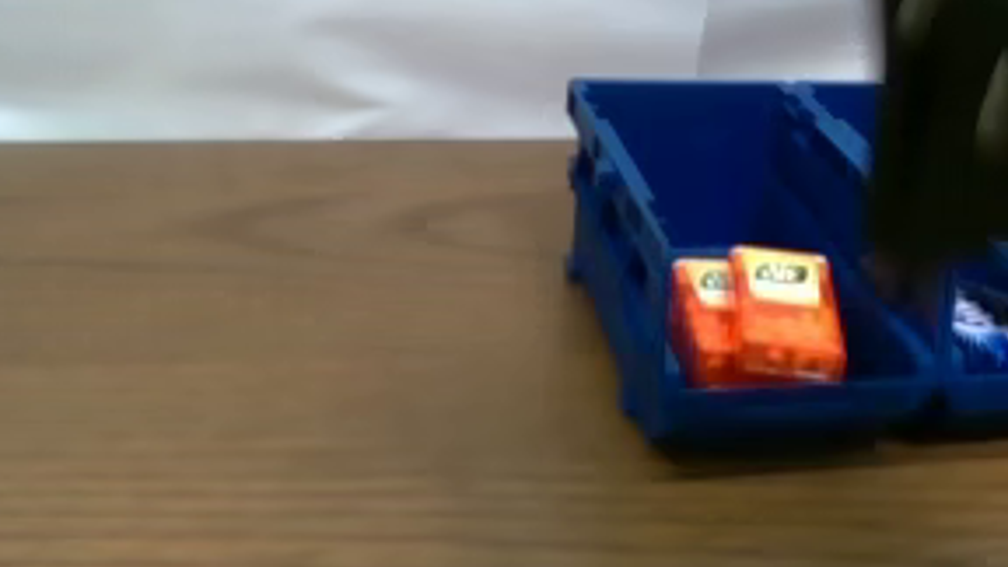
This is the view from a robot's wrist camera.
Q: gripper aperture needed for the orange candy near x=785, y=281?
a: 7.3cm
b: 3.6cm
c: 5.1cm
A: b: 3.6cm
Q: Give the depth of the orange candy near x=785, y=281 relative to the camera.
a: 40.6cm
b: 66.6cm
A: a: 40.6cm
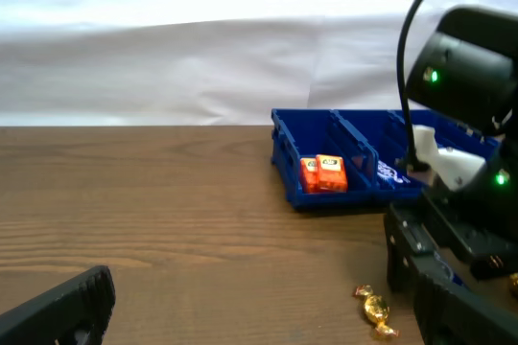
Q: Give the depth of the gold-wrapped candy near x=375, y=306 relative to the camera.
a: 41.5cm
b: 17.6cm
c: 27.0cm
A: c: 27.0cm
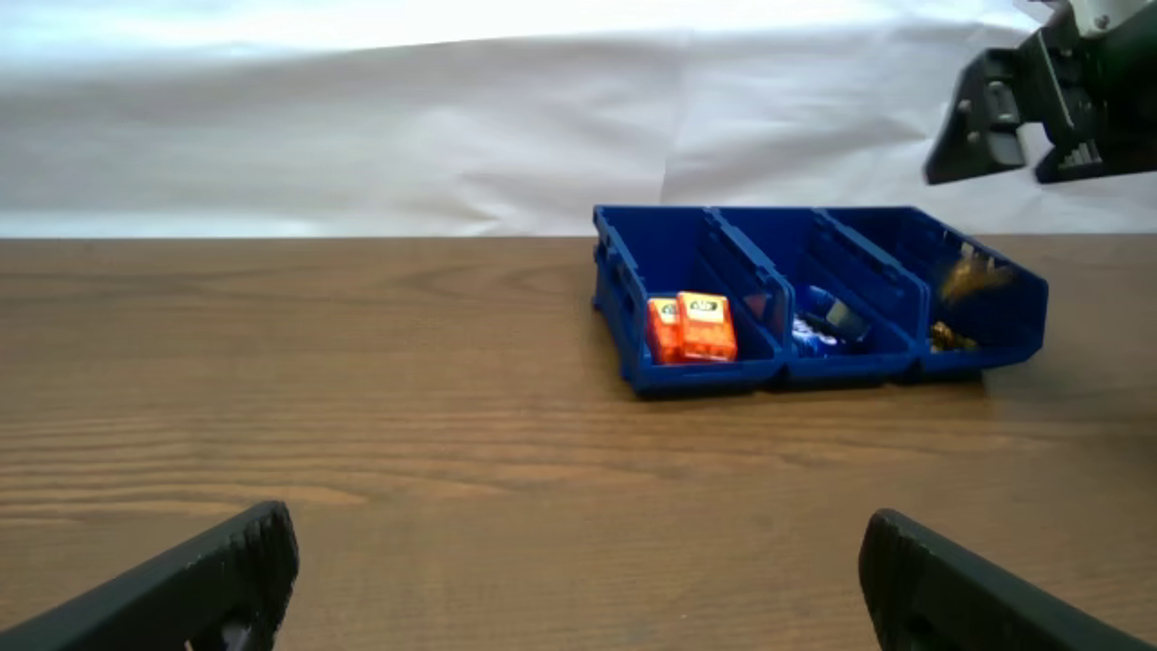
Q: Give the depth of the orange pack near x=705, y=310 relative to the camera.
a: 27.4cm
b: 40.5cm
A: b: 40.5cm
